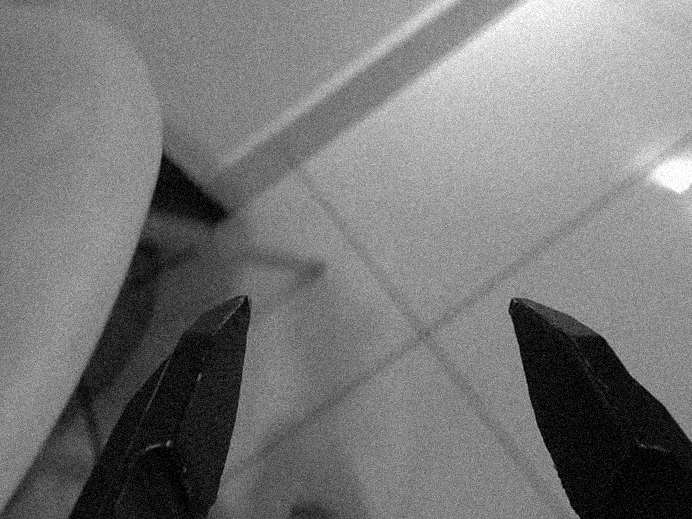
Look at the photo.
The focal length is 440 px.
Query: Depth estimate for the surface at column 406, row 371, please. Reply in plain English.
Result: That's 62.3 cm.
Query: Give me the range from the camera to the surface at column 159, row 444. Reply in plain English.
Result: 6.5 cm.
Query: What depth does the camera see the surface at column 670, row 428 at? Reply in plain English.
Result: Estimated at 6.6 cm.
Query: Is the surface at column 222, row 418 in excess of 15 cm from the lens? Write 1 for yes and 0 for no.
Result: 0
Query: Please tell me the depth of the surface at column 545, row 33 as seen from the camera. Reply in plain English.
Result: Maybe 81.9 cm.
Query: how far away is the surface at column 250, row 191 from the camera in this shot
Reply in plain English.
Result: Its depth is about 85.9 cm.
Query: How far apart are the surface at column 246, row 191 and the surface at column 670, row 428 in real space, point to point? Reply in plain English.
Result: It's about 84.0 cm.
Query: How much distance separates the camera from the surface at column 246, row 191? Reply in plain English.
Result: 85.6 cm from the camera.
